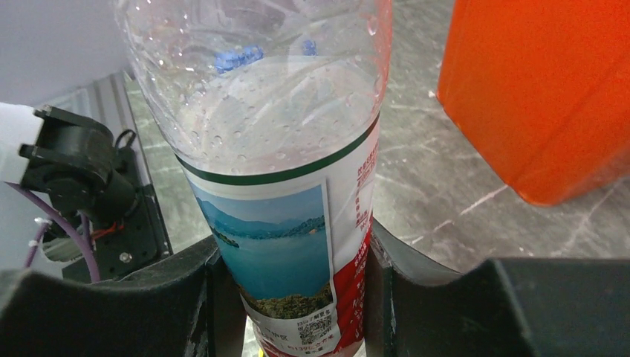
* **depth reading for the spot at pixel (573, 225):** 14.8 in
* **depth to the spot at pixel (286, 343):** 4.0 in
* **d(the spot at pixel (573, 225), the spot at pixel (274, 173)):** 17.3 in
